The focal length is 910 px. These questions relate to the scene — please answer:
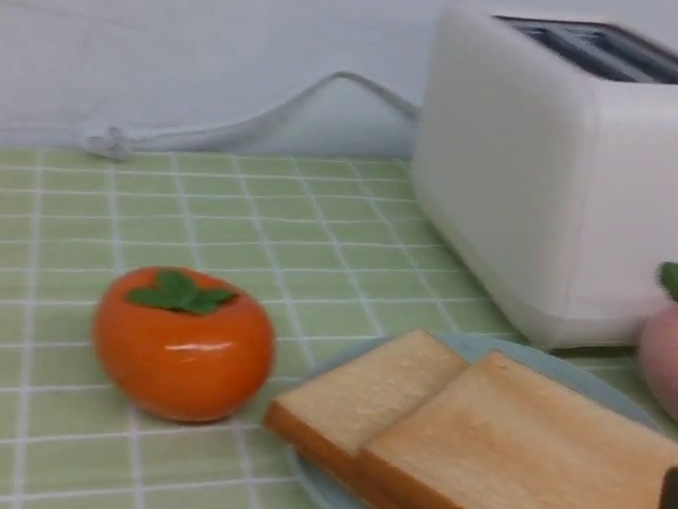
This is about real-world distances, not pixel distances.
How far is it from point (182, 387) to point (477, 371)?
0.454ft

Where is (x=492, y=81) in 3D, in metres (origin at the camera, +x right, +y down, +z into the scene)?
(0.092, -0.104, 0.550)

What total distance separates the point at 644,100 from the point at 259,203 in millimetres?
332

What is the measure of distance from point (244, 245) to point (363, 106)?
0.217m

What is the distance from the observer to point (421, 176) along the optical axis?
671 mm

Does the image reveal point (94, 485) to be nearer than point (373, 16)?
Yes

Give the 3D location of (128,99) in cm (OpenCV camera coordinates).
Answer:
(-17.0, -12.5, 75.1)

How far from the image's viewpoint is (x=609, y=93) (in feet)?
1.494

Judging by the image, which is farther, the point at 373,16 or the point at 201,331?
the point at 373,16

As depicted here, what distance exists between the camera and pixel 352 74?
77.5 cm

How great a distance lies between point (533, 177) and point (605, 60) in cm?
9.4

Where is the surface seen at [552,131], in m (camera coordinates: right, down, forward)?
(0.112, -0.064, 0.477)

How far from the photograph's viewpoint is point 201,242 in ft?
2.070

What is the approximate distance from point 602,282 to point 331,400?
0.171 metres

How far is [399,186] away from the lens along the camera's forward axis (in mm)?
778

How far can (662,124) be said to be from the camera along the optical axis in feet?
1.484

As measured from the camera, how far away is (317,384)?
0.415 m

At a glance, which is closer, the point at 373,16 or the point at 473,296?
the point at 473,296

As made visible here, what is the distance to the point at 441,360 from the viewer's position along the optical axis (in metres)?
0.459

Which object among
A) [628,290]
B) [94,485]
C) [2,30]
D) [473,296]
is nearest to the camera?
[94,485]

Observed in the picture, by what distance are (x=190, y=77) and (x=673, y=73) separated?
392 millimetres

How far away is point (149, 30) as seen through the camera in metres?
0.730

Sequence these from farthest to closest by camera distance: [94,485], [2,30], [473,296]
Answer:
[2,30], [473,296], [94,485]
